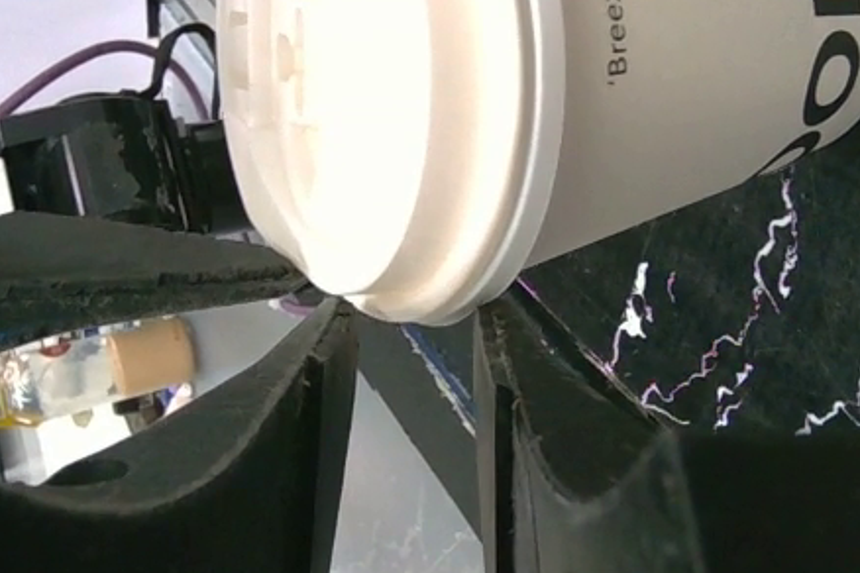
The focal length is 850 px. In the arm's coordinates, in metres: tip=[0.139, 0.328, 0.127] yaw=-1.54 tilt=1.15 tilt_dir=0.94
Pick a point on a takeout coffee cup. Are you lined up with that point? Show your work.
Takeout coffee cup: pixel (678, 10)
Going straight down, the gripper lands at: (821, 222)
Error right in the picture ≈ 0.022 m (measured in the arm's xy plane; from this camera angle, the point appears left of the landing spot)
Error up in the picture ≈ 0.051 m
Picture right, in the arm's axes = (cos(yaw), sin(yaw)) = (cos(-1.54), sin(-1.54)) = (0.031, -1.000)
Picture up, in the arm's axes = (-sin(yaw), cos(yaw)) = (1.000, 0.031)
Move = error right · picture right + error up · picture up = 0.022 · (0.031, -1.000) + 0.051 · (1.000, 0.031) = (0.052, -0.020) m
Target = tip + move = (0.139, 0.328) + (0.052, -0.020) = (0.191, 0.308) m
Length of the move = √(0.052² + (-0.020)²) = 0.056 m
Lined up (within 0.02 m)? 0.056 ≥ 0.02, so no
